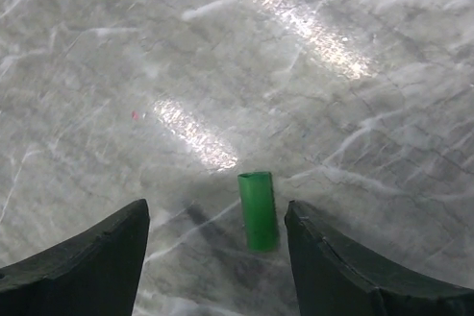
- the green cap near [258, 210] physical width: 1.3 cm
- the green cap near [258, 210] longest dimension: 3.4 cm
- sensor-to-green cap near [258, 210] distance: 15.3 cm
